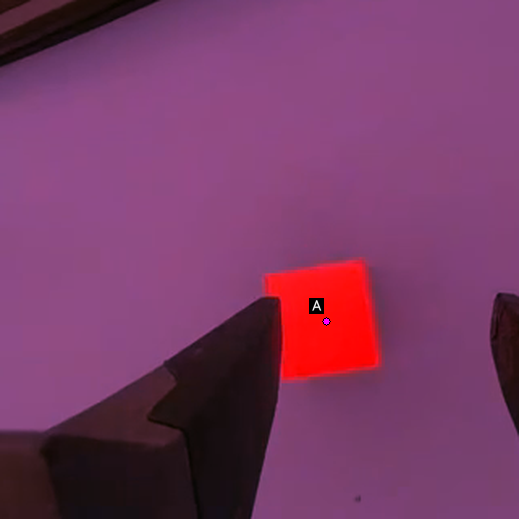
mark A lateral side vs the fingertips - left
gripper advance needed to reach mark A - 4 cm
